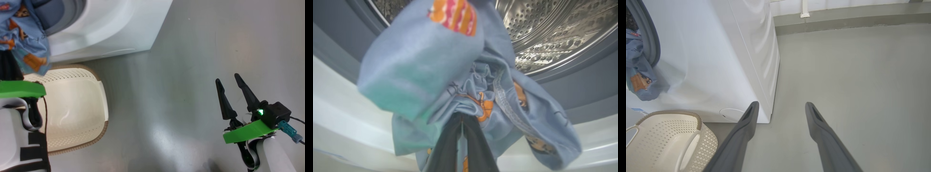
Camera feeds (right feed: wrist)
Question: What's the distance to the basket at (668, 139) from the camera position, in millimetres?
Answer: 444 millimetres

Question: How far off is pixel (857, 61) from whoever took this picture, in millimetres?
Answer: 527 millimetres

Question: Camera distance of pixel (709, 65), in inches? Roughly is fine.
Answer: 8 inches

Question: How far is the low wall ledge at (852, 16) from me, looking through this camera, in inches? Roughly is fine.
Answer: 27 inches

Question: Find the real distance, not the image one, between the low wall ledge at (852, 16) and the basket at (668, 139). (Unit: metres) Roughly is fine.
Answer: 1.12 metres

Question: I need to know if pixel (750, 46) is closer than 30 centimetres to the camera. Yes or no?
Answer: yes

